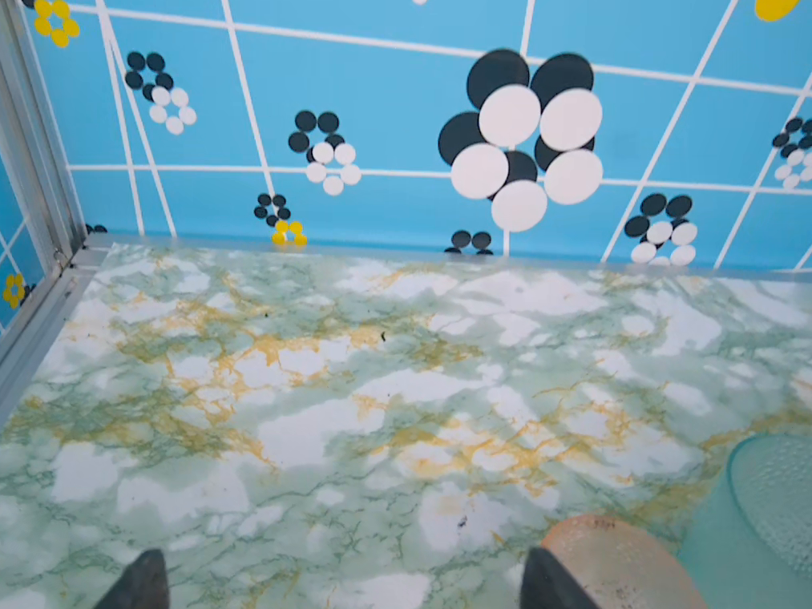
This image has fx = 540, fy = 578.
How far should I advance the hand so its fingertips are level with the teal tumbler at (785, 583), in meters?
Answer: 0.074 meters
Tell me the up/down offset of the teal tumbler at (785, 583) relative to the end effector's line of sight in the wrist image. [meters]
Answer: 0.114 meters down
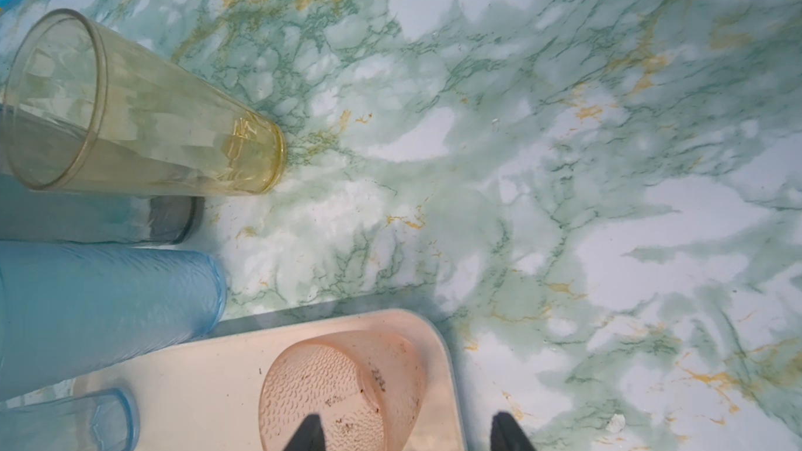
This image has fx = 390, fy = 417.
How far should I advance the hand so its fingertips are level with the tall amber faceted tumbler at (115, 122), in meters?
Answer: 0.124 meters
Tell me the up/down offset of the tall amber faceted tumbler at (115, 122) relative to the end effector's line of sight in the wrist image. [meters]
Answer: 0.039 meters up
